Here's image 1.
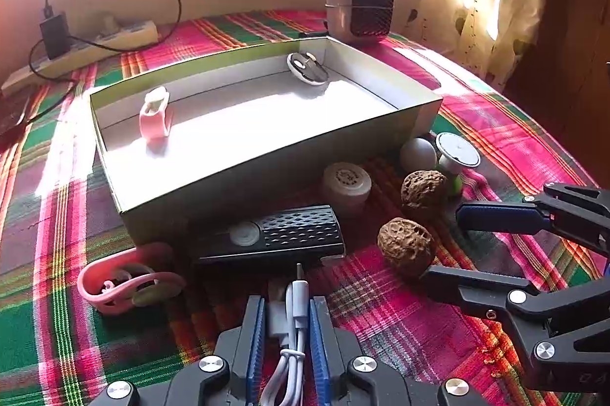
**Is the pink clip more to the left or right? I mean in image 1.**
left

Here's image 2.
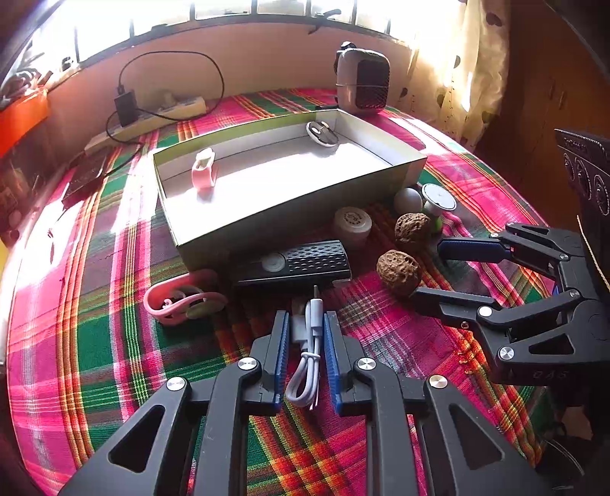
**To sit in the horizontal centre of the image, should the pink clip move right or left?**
right

